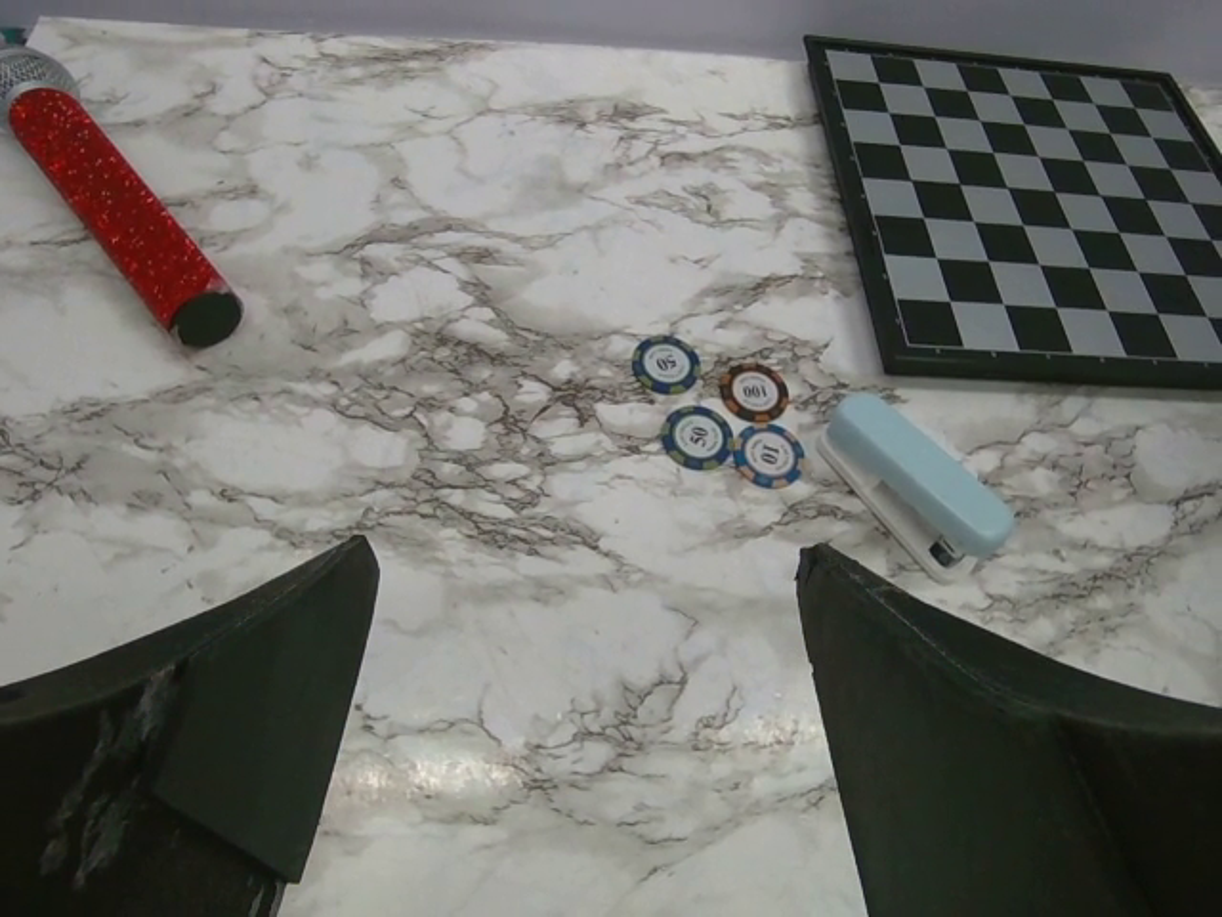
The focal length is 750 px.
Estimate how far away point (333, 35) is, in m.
0.545
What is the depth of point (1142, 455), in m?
0.443
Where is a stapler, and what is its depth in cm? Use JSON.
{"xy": [923, 495], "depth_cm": 36.3}
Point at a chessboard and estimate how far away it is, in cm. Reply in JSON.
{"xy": [1033, 201], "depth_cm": 51.2}
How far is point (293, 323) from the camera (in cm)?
41.7
